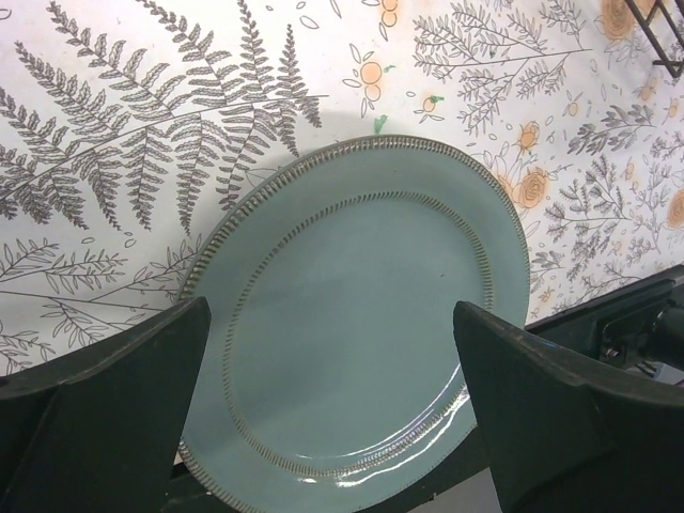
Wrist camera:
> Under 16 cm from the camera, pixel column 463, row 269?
no
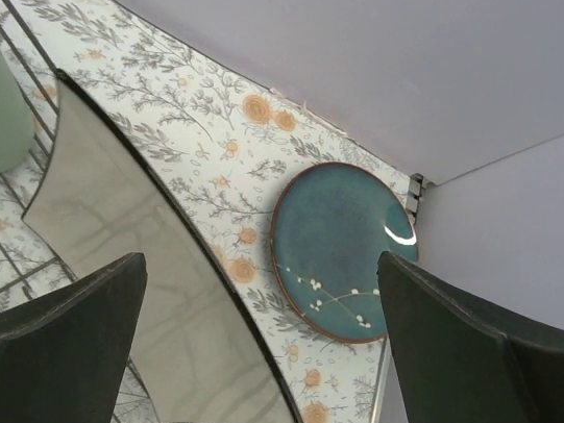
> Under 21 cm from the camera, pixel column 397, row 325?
yes
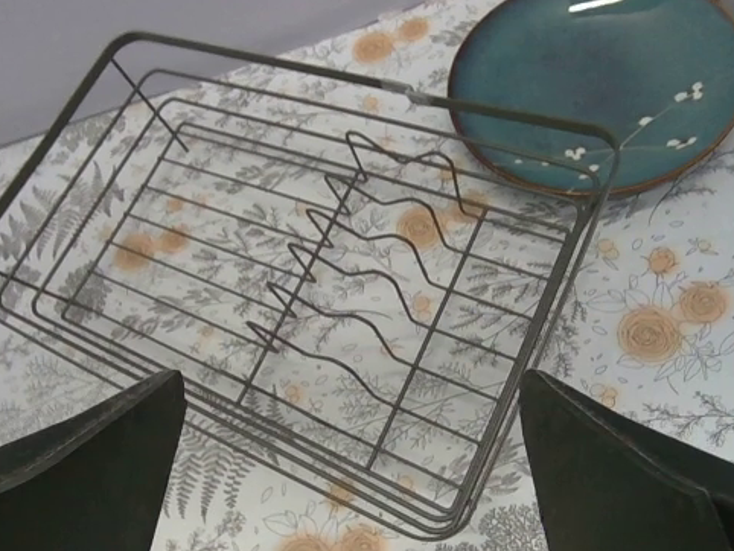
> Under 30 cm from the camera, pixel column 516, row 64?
no
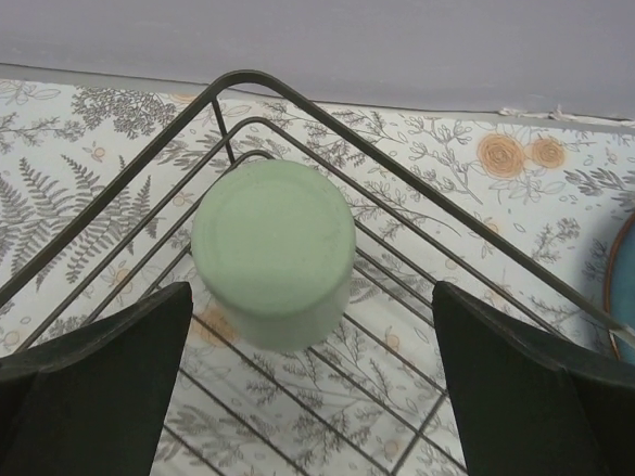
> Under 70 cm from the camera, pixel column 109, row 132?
yes
